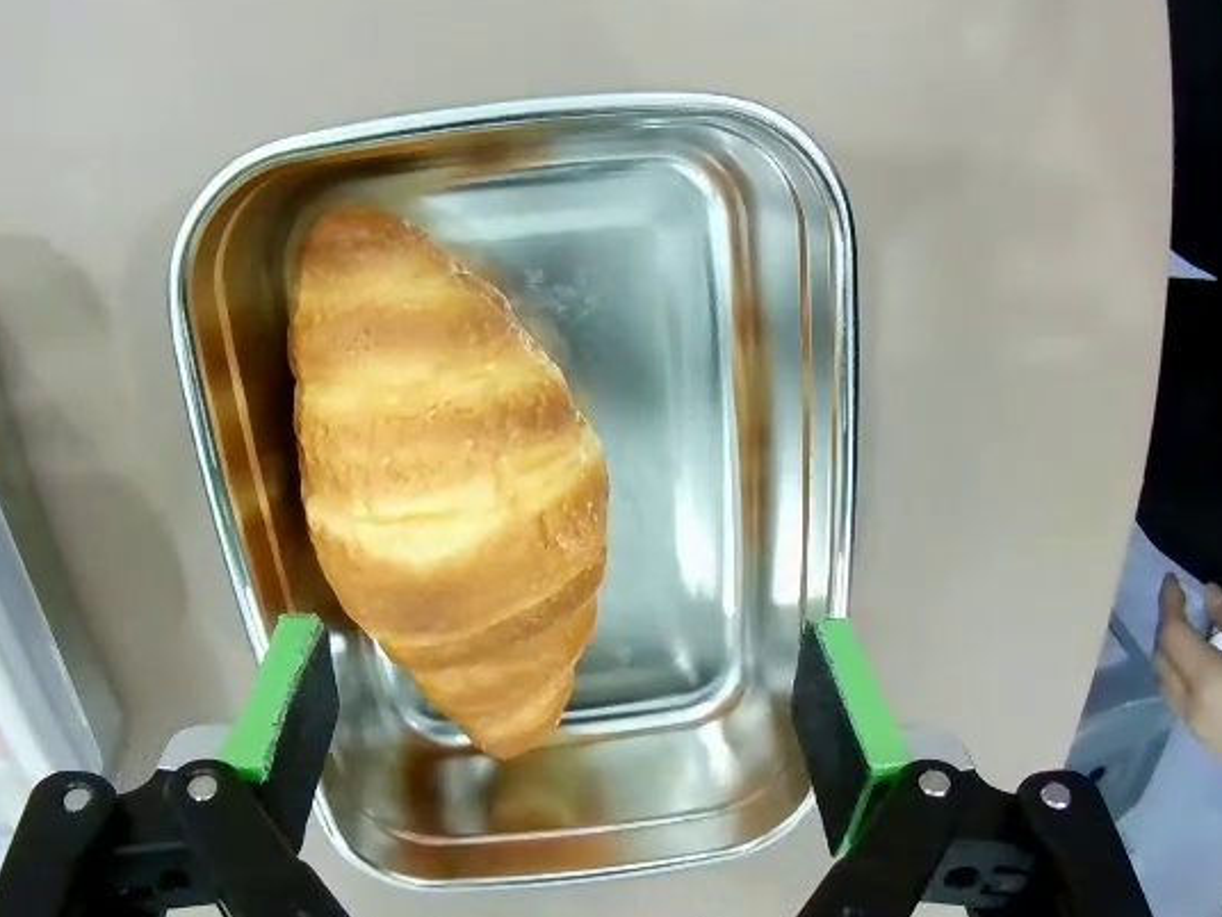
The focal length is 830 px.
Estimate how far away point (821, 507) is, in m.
0.169
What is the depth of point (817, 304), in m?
0.156
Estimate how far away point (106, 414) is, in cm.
20.4
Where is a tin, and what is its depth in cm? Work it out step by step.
Pixel: (801, 297)
Opposite edges: (220, 544), (855, 444)
Size in the image = sqrt((855 - 220)^2 + (544 - 444)^2) = 643 px
True size ≈ 12.9 cm
Depth = focal length * true size / size in the image = 830 * 12.9 / 643 = 16.7 cm
